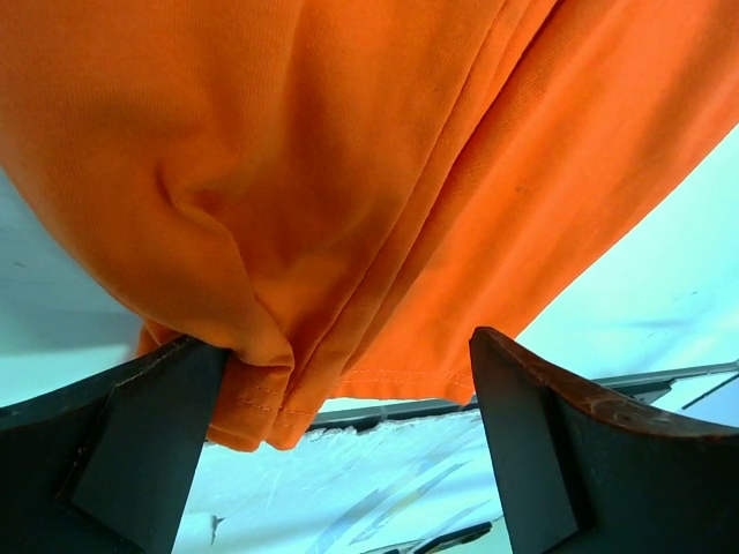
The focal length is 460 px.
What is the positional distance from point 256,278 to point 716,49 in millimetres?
148

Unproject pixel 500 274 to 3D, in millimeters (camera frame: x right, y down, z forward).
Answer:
(55, -3, 179)

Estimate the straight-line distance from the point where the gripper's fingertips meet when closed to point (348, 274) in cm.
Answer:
2.0

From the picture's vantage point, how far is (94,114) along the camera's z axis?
85 mm

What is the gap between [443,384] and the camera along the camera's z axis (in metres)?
0.23

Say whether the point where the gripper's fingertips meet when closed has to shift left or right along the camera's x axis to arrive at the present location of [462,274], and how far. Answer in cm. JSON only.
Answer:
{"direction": "right", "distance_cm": 4.4}

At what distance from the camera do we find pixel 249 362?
14.3 cm

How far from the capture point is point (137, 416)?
0.307 feet

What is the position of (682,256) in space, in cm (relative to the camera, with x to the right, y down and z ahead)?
(18.0, -1.4, 25.1)

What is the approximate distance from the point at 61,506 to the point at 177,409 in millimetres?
42

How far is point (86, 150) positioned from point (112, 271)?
30mm

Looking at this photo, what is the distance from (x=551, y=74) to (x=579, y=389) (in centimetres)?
7.5

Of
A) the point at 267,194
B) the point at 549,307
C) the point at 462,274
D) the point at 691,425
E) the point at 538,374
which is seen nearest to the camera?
the point at 691,425

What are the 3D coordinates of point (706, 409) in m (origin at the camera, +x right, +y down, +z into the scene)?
(0.485, 0.179, 0.629)

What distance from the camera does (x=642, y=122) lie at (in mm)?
144

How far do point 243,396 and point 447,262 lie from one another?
0.09 m

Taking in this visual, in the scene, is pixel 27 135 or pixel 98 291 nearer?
pixel 27 135

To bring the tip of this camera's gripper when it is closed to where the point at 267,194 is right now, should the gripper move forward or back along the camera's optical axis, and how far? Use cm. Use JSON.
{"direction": "back", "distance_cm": 3.1}

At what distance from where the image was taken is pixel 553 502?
0.273 ft

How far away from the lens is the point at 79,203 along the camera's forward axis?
95 mm

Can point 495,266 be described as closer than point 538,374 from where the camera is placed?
No

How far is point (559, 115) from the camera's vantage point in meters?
0.13

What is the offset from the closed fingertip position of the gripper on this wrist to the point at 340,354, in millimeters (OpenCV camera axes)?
(-2, 9, 10)

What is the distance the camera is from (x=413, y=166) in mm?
118

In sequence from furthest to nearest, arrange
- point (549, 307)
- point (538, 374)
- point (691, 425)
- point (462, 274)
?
1. point (549, 307)
2. point (462, 274)
3. point (538, 374)
4. point (691, 425)

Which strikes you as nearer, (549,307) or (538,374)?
(538,374)

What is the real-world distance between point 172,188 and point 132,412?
4.9 cm
